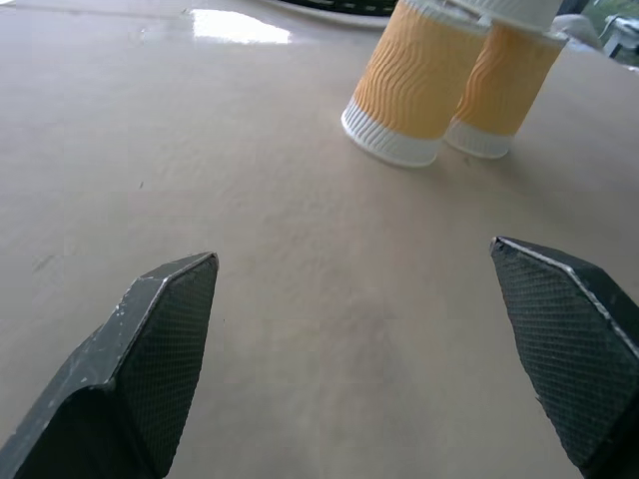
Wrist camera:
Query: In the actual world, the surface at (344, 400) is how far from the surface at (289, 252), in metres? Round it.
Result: Somewhere around 0.06 metres.
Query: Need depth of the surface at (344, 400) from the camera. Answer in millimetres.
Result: Somewhere near 129 millimetres.
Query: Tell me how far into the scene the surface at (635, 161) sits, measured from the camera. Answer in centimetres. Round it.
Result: Close to 35 centimetres.
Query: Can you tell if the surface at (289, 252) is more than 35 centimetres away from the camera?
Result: No
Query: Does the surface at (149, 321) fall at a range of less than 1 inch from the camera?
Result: No
